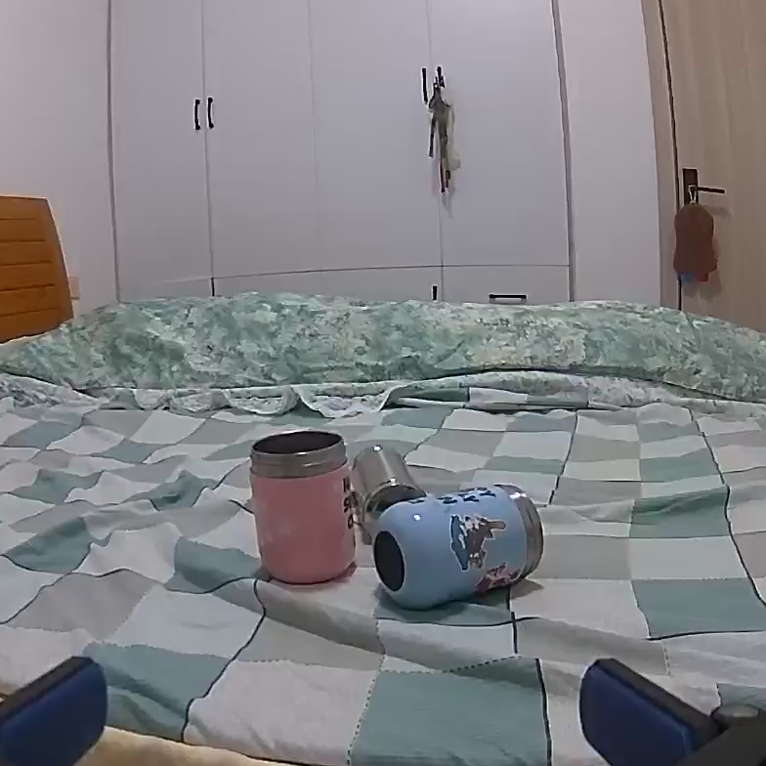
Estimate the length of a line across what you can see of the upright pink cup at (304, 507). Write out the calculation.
Real size ≈ 7.8 cm
Endpoints: (253, 512), (349, 503)
Size in pixels = √((349 − 253)² + (512 − 503)²) = 96 px
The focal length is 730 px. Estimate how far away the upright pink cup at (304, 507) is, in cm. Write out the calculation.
Depth = focal length × real size / size in pixels = 730 × 7.8 / 96 = 59.3 cm
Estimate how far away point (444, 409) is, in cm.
115.9
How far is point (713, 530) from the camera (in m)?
0.62
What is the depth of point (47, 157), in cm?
222.9
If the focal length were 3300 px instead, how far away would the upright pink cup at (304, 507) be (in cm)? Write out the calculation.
Depth = focal length × real size / size in pixels = 3300 × 7.8 / 96 = 268.1 cm
